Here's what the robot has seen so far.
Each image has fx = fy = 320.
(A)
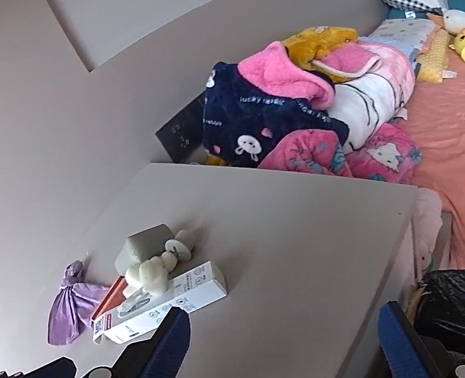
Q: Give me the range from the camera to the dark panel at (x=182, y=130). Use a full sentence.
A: The dark panel at (x=182, y=130) lies at roughly 677 millimeters from the camera.
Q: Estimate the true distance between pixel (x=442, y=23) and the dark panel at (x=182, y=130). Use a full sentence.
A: From pixel (x=442, y=23) to the dark panel at (x=182, y=130) it is 1307 millimeters.
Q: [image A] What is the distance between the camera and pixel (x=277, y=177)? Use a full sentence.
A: The camera is separated from pixel (x=277, y=177) by 397 millimeters.
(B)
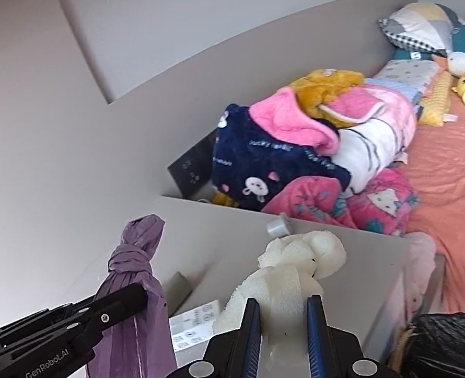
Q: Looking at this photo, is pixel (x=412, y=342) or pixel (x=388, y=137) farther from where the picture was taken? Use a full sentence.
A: Of pixel (x=412, y=342) and pixel (x=388, y=137), the more distant from the viewpoint is pixel (x=388, y=137).
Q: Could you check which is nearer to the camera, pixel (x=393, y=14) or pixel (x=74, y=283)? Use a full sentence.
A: Looking at pixel (x=393, y=14) and pixel (x=74, y=283), the camera sits closer to pixel (x=74, y=283).
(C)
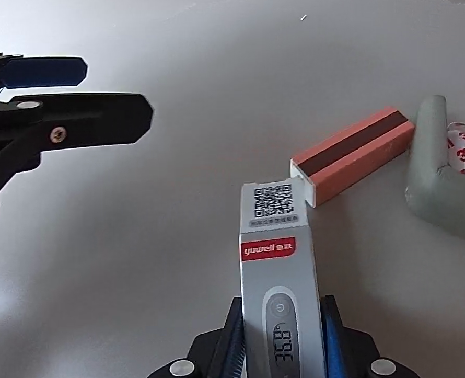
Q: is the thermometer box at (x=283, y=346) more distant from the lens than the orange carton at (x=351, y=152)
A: no
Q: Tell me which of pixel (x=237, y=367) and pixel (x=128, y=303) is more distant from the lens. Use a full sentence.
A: Checking pixel (x=237, y=367) against pixel (x=128, y=303), the farther from the camera turns out to be pixel (x=128, y=303).
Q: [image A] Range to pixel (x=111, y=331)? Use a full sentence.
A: Along the camera's viewing axis, pixel (x=111, y=331) is 299 millimeters out.
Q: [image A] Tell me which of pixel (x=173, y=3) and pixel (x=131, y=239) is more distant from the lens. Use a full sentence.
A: Given pixel (x=173, y=3) and pixel (x=131, y=239), the farther one from the lens is pixel (x=173, y=3).
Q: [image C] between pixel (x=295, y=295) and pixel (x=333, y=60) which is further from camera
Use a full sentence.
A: Comparing how far pixel (x=295, y=295) and pixel (x=333, y=60) are from the camera, the farther is pixel (x=333, y=60).
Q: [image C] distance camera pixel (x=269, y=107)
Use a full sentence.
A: The z-distance from the camera to pixel (x=269, y=107) is 175 millimeters.
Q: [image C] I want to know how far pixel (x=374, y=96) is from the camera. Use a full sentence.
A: The camera sees pixel (x=374, y=96) at a depth of 171 millimeters.
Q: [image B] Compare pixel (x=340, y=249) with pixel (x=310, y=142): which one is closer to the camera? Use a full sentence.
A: Weighing pixel (x=340, y=249) against pixel (x=310, y=142) for camera distance, the nearer is pixel (x=340, y=249).
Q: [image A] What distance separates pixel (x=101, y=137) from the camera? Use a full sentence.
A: The photo places pixel (x=101, y=137) at a depth of 558 millimeters.
